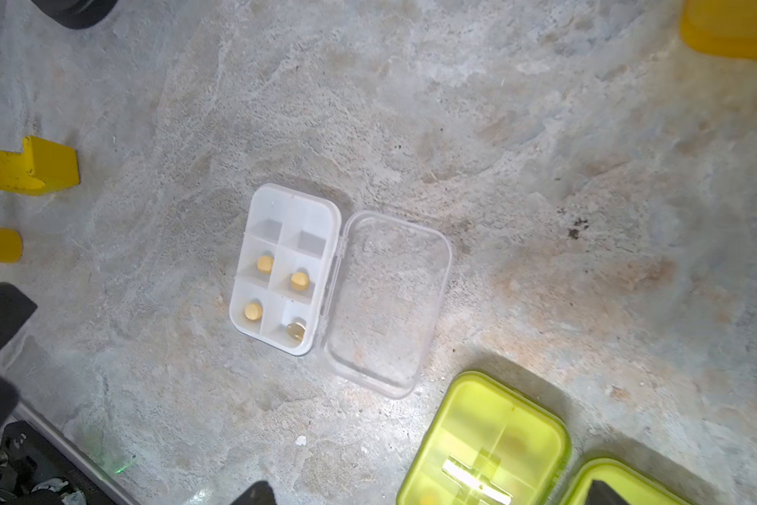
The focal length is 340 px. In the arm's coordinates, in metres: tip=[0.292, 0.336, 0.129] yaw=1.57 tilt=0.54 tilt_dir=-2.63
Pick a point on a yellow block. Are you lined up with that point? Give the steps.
Yellow block: at (34, 172)
Spot straight below the gripper: (473, 402)
Error right in the picture ≈ -0.346 m
Error up in the picture ≈ 0.144 m
Picture right, in the arm's axes = (cos(yaw), sin(yaw)) = (cos(1.57), sin(1.57)) = (0.001, 1.000)
Picture up, in the arm's axes = (-sin(yaw), cos(yaw)) = (-1.000, 0.001)
Move = error right × picture right + error up × picture up = -0.346 × (0.001, 1.000) + 0.144 × (-1.000, 0.001) = (-0.144, -0.346) m
New position = tip + move = (0.292, 0.336) + (-0.144, -0.346) = (0.148, -0.010) m
Length of the move = √((-0.144)² + (-0.346)²) = 0.375 m
Lined up (within 0.02 m)? 0.375 ≥ 0.02, so no
